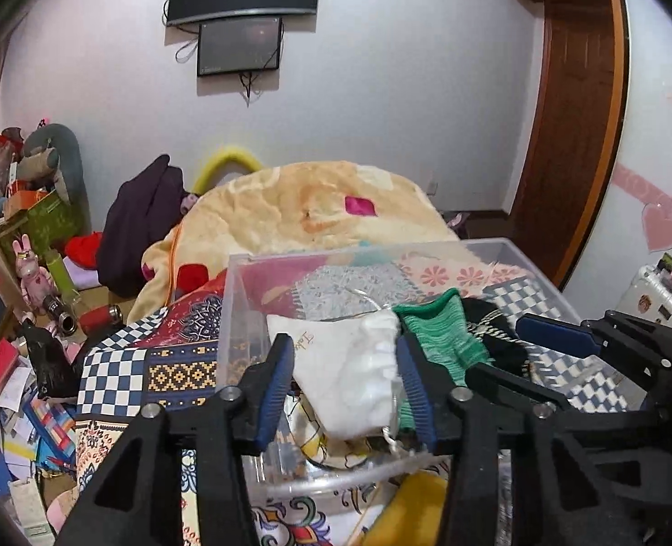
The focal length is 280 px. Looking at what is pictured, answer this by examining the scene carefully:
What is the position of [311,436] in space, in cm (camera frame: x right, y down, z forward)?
(-1.6, 10.1, 15.2)

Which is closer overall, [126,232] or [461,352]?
[461,352]

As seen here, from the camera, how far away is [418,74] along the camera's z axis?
4.175 ft

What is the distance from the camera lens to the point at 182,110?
106.8cm

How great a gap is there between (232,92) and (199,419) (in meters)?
1.474

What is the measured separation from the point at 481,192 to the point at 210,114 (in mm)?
1973

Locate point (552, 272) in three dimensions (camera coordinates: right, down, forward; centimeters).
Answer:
(163.4, -0.2, 165.1)

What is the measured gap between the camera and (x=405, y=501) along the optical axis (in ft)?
0.399

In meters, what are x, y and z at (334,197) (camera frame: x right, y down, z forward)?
(-0.005, -0.195, 0.711)

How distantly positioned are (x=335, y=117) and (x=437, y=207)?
100.8 centimetres

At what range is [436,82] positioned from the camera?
132.3cm

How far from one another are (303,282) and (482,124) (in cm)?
201.8

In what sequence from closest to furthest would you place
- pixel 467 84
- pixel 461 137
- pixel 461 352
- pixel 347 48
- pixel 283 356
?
pixel 283 356 → pixel 461 352 → pixel 347 48 → pixel 467 84 → pixel 461 137

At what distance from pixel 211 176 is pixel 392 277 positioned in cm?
137.7

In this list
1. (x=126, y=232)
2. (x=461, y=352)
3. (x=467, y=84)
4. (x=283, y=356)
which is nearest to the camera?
(x=283, y=356)

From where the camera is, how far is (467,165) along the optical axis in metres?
1.755

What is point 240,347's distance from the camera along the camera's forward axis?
6.41 inches

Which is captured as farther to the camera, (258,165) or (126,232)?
(258,165)

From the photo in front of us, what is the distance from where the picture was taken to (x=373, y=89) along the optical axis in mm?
1283

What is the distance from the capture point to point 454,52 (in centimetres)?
120.9

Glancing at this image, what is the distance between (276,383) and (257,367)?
1.0cm

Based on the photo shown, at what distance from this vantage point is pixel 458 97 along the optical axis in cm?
141.3

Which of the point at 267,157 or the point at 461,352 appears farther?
the point at 267,157
